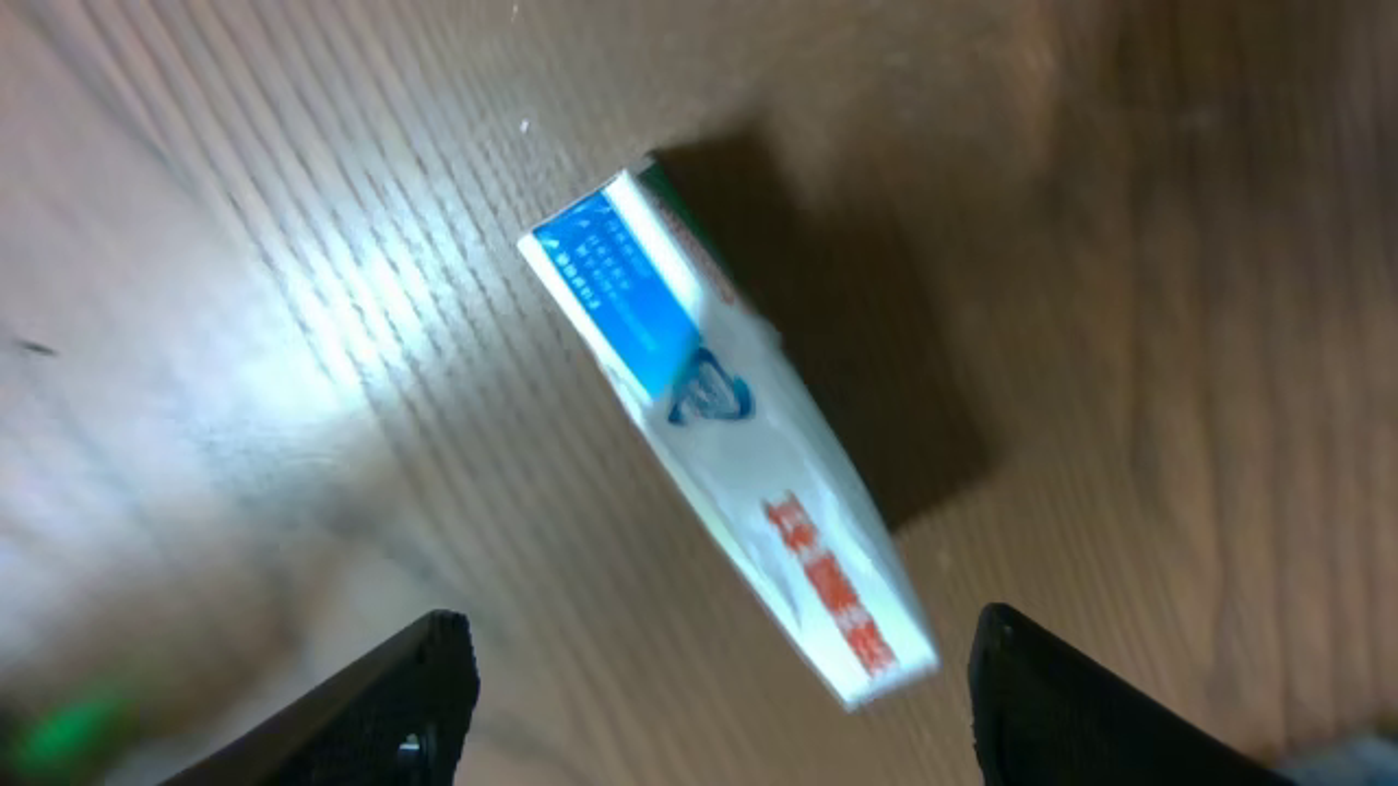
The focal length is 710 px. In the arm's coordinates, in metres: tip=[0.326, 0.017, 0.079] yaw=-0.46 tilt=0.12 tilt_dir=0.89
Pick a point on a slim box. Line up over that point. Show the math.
Slim box: pixel (711, 391)
Spot straight below the gripper: (692, 493)
Error right in the image ≈ 0.003 m
Error up in the image ≈ 0.021 m
Image right, in the arm's axes = (cos(yaw), sin(yaw)) = (cos(-0.46), sin(-0.46)) = (0.896, -0.444)
Image up, in the arm's axes = (-sin(yaw), cos(yaw)) = (0.444, 0.896)
Move = error right × image right + error up × image up = 0.003 × (0.896, -0.444) + 0.021 × (0.444, 0.896) = (0.012, 0.017) m
Goal = tip + move = (0.326, 0.017) + (0.012, 0.017) = (0.338, 0.034) m
Length of the move = √(0.012² + 0.017²) = 0.021 m
Lined up to begin with (within 0.02 m)? 0.021 ≥ 0.02, so no
